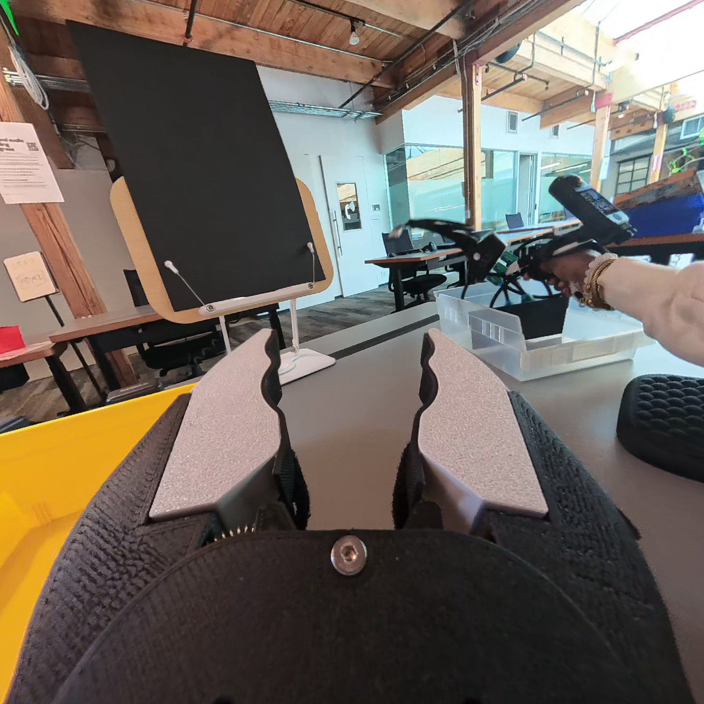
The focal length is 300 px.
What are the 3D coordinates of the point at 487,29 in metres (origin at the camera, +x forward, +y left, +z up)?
(3.580, -1.638, 3.905)

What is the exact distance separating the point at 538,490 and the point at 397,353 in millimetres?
554

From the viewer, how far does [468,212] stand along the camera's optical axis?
4510mm

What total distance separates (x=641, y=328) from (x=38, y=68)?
5.927 m

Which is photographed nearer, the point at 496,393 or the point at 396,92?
the point at 496,393

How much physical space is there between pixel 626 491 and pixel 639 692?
290 millimetres

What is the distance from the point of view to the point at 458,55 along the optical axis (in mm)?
3825

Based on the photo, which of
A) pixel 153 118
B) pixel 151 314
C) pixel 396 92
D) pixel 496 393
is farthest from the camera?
pixel 396 92

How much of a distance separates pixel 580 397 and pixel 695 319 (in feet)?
0.431

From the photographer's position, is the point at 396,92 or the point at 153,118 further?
the point at 396,92

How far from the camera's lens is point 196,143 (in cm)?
50.2

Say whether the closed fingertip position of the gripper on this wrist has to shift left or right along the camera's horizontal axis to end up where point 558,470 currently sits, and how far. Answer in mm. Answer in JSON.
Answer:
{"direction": "right", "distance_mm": 47}

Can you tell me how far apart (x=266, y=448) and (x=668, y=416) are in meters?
0.396

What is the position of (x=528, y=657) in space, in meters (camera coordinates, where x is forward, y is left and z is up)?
(0.039, -0.023, -0.041)

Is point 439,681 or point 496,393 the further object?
point 496,393

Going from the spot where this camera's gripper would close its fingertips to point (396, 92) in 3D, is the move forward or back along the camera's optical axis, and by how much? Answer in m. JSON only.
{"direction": "forward", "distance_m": 4.603}

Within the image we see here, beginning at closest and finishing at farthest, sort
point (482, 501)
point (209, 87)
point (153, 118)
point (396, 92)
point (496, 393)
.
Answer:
1. point (482, 501)
2. point (496, 393)
3. point (153, 118)
4. point (209, 87)
5. point (396, 92)

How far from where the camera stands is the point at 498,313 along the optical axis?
43.3cm

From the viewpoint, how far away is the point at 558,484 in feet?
0.209

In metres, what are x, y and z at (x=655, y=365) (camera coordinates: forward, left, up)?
(0.421, -0.432, -0.020)

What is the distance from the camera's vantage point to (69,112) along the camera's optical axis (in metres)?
4.327

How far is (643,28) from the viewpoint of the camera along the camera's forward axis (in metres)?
4.277

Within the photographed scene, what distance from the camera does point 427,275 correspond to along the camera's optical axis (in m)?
3.378

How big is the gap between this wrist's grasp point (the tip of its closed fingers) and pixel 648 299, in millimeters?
386

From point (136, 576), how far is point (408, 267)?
2.959 meters

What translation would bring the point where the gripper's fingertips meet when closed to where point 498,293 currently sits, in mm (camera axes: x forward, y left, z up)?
(436, -287, 105)

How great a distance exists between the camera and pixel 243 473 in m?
0.067
